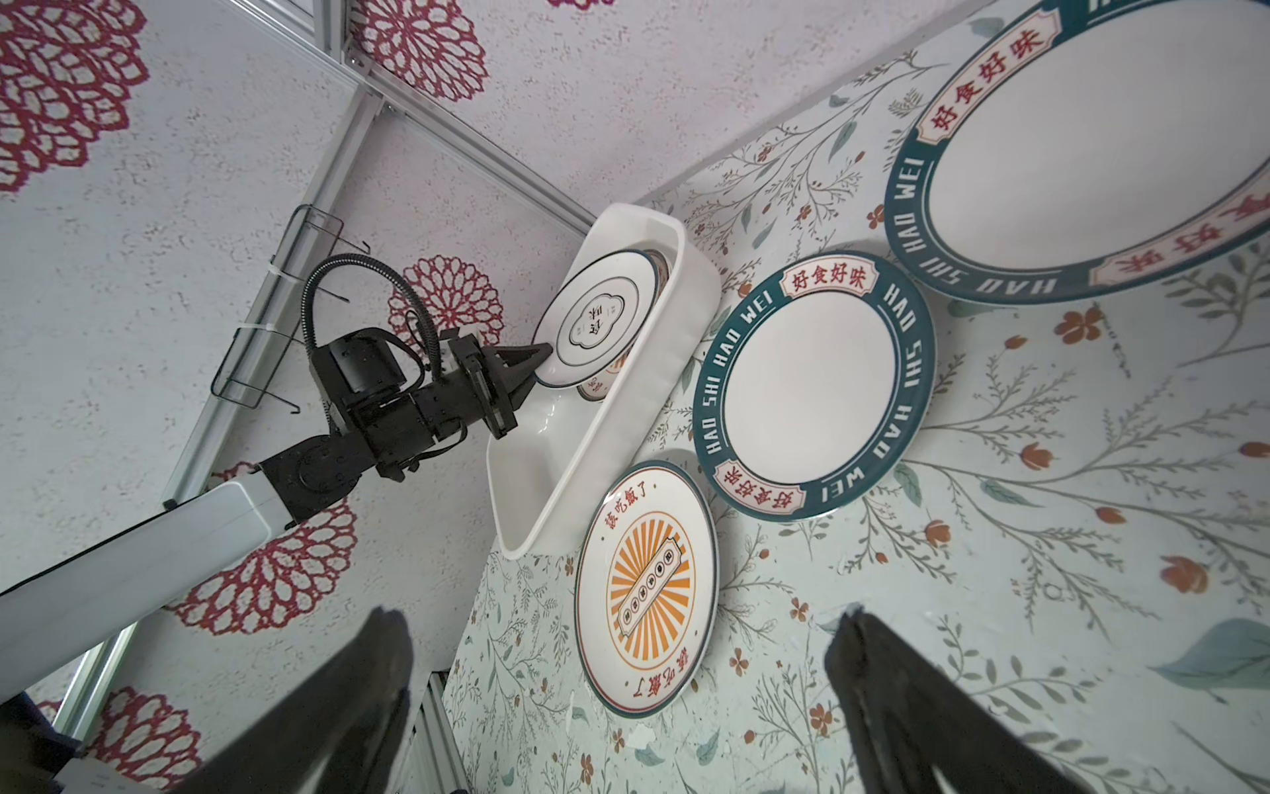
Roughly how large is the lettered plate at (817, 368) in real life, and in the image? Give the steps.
True size ≈ 17.4 cm
Edges: (750, 515), (878, 258)
Size in the image = √((878 − 750)² + (515 − 258)²) = 287 px
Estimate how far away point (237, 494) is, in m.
0.347
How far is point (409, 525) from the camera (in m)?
0.662
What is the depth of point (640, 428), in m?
0.425
